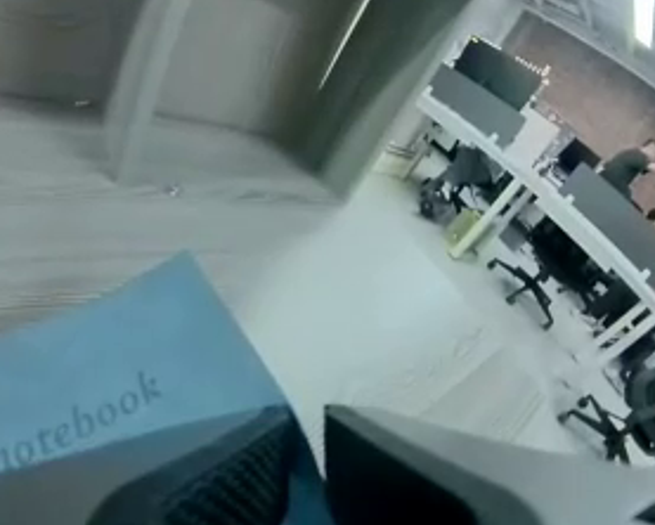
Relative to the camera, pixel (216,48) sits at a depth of 32cm.
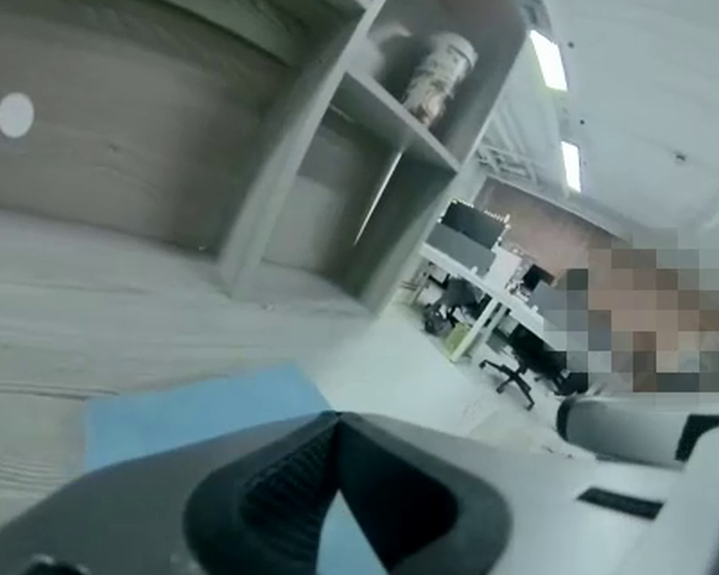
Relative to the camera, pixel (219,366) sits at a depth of 20cm.
